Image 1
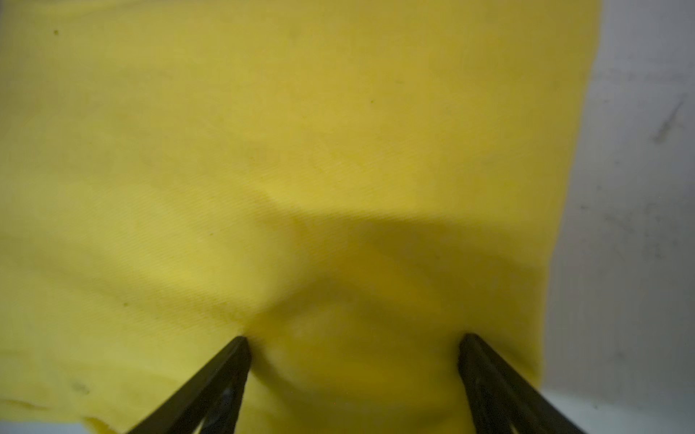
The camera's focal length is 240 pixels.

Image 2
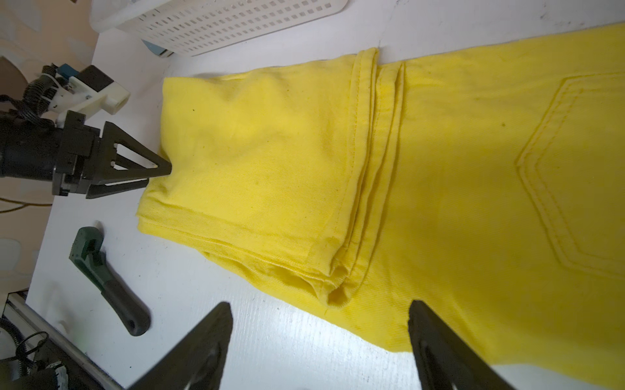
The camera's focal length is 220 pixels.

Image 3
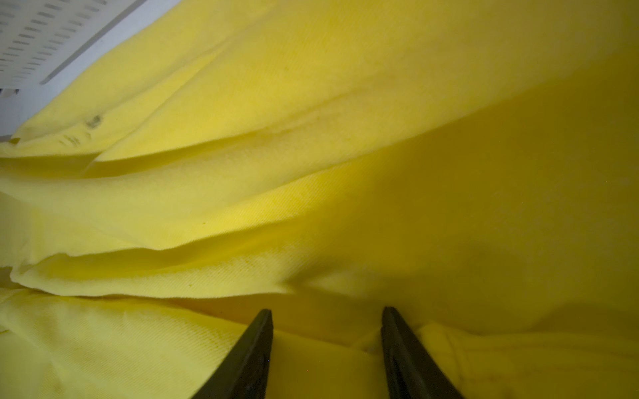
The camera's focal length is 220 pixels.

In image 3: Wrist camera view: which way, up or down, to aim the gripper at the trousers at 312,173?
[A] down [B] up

[B]

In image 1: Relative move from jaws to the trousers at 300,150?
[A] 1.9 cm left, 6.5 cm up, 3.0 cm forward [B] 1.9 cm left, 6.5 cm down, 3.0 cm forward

[A]

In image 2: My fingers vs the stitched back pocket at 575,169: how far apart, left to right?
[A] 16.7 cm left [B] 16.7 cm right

[B]

